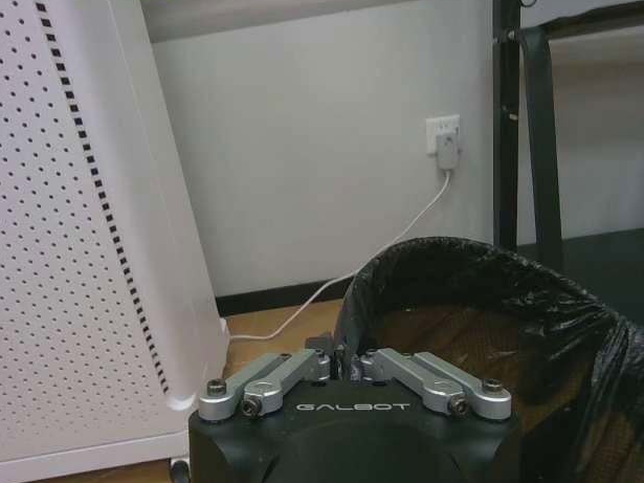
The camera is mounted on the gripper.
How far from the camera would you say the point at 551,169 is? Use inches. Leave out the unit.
29.9
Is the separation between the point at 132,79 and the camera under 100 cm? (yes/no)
Yes
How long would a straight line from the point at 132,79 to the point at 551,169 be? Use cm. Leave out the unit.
71.7
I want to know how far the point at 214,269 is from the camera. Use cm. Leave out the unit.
109.3
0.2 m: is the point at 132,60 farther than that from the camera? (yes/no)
Yes
